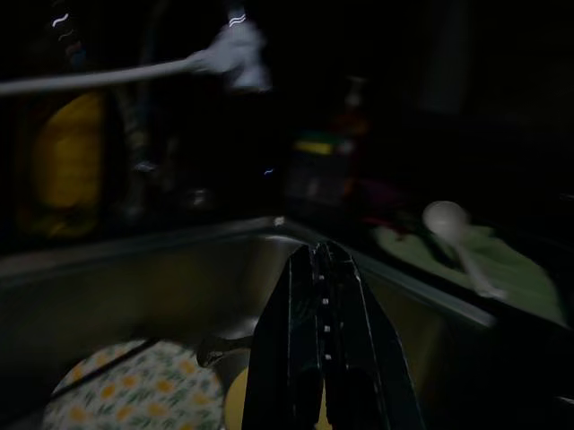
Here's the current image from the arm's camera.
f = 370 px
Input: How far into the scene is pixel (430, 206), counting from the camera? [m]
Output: 0.712 metres
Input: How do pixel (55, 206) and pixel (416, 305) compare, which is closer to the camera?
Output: pixel (55, 206)
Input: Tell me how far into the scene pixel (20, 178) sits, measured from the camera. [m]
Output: 0.404 metres
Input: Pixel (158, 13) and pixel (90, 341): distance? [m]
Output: 0.413 metres
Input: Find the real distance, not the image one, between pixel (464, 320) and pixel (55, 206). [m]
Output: 0.529 metres
